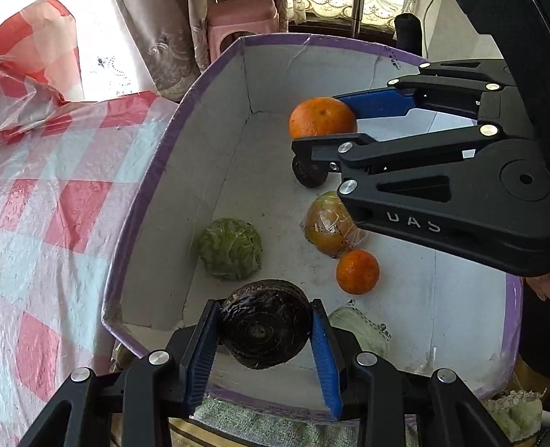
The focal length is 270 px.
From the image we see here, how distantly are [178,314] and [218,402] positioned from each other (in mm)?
108

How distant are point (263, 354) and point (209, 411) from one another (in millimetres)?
65

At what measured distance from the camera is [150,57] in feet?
2.709

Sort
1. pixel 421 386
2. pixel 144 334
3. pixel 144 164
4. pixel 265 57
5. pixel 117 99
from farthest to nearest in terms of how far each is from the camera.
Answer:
1. pixel 265 57
2. pixel 117 99
3. pixel 144 164
4. pixel 144 334
5. pixel 421 386

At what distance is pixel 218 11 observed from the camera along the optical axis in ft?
2.665

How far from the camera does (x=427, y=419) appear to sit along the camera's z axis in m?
0.053

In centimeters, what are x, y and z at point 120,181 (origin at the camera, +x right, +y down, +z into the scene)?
(-10.9, -3.2, 16.8)

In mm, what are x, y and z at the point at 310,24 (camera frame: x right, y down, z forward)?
(224, -1228, 1326)

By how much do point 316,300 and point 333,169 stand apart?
0.063 meters

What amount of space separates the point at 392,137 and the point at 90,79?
1018 mm

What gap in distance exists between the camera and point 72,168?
180mm

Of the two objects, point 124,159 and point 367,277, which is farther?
point 367,277

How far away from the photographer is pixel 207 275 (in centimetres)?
24.6

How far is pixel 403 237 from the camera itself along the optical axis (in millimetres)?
86

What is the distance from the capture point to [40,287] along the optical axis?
13.6cm

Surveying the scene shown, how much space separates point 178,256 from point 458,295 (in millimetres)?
270

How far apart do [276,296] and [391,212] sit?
54 millimetres

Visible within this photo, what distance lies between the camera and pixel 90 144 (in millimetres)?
190

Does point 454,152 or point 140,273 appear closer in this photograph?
point 454,152

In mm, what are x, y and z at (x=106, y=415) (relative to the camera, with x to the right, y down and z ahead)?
(-51, 57, 54)

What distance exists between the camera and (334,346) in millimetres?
81

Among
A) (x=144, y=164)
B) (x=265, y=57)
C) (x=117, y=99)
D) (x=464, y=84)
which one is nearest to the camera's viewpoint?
(x=464, y=84)

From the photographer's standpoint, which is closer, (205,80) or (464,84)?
(464,84)
